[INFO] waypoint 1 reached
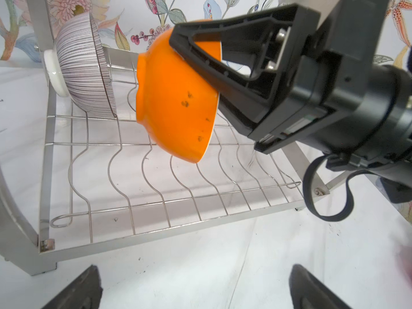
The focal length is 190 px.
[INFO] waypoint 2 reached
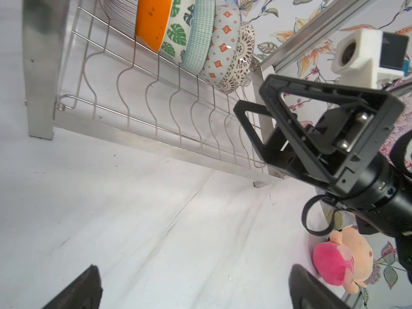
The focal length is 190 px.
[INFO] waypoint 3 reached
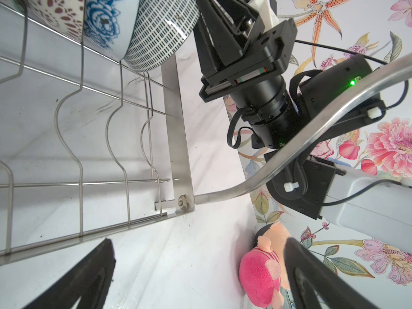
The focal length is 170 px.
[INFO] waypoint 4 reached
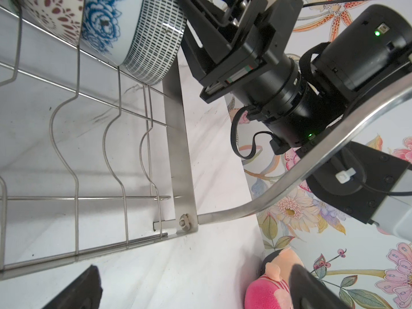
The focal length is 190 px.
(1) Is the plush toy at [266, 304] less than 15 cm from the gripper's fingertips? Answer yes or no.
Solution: no
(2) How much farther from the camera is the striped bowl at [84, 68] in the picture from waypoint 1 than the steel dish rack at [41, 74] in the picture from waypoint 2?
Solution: 6.1 cm
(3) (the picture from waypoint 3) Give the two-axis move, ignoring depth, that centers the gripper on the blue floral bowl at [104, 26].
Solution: left by 7.5 cm and up by 10.8 cm
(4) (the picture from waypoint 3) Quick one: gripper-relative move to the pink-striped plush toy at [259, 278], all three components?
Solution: right by 11.1 cm, down by 25.0 cm and forward by 12.2 cm
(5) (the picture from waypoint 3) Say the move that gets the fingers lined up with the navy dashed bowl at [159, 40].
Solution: left by 3.4 cm and up by 10.0 cm
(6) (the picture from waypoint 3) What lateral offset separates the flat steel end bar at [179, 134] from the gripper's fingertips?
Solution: left by 2.2 cm
